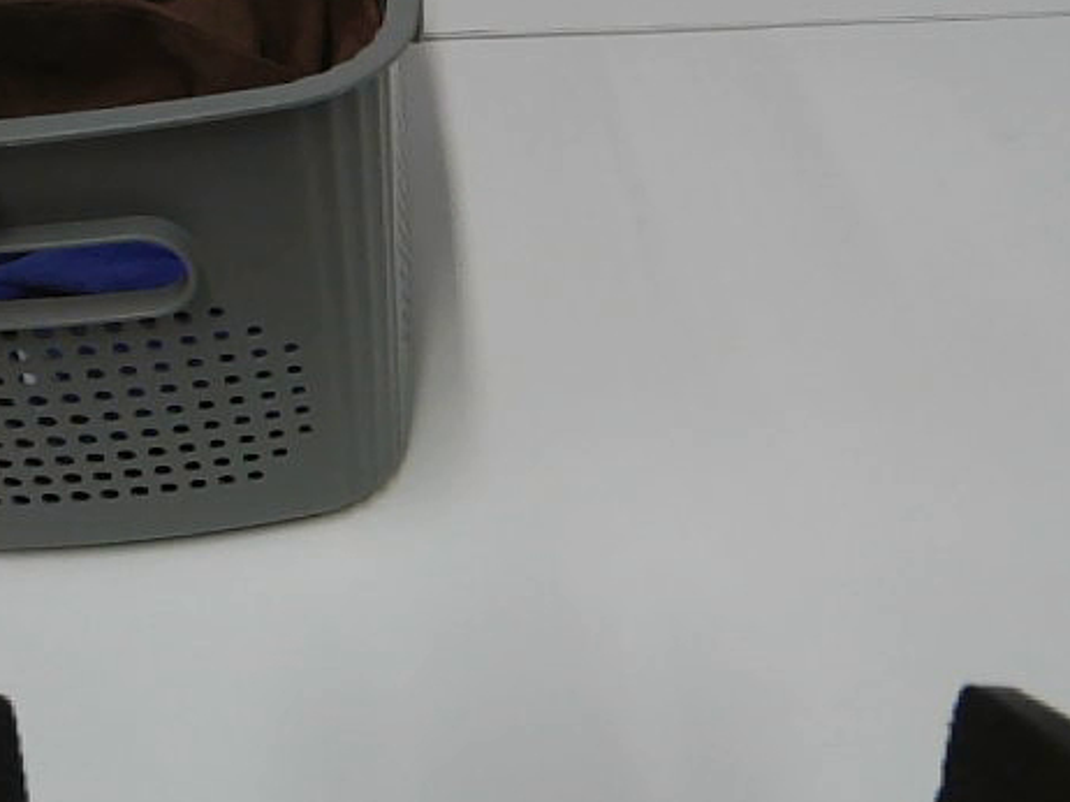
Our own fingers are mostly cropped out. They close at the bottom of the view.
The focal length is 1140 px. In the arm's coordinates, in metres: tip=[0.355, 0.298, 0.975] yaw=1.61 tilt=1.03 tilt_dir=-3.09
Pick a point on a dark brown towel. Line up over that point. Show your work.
Dark brown towel: at (96, 24)
Where the gripper would land: below the picture
Gap right in the picture: about -0.146 m
Gap up in the picture: about 0.354 m
Picture right, in the arm's axes = (cos(yaw), sin(yaw)) = (cos(1.61), sin(1.61)) = (-0.039, 0.999)
Picture up, in the arm's axes = (-sin(yaw), cos(yaw)) = (-0.999, -0.039)
Move = gap right * picture right + gap up * picture up = -0.146 * (-0.039, 0.999) + 0.354 * (-0.999, -0.039) = (-0.348, -0.160) m
Target = tip + move = (0.355, 0.298) + (-0.348, -0.160) = (0.007, 0.138) m
Distance to move = sqrt((-0.348)^2 + (-0.160)^2) = 0.383 m
Lined up before the move (within 0.02 m)? 0.383 >= 0.02, so no
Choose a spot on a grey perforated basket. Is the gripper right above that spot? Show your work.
Grey perforated basket: at (96, 404)
Where the gripper would land: below the picture
Gap right in the picture: about -0.126 m
Gap up in the picture: about 0.199 m
Picture right, in the arm's axes = (cos(yaw), sin(yaw)) = (cos(1.61), sin(1.61)) = (-0.039, 0.999)
Picture up, in the arm's axes = (-sin(yaw), cos(yaw)) = (-0.999, -0.039)
Move = gap right * picture right + gap up * picture up = -0.126 * (-0.039, 0.999) + 0.199 * (-0.999, -0.039) = (-0.194, -0.134) m
Target = tip + move = (0.355, 0.298) + (-0.194, -0.134) = (0.161, 0.164) m
Distance to move = sqrt((-0.194)^2 + (-0.134)^2) = 0.236 m
Lined up (within 0.02 m)? 0.236 >= 0.02, so no
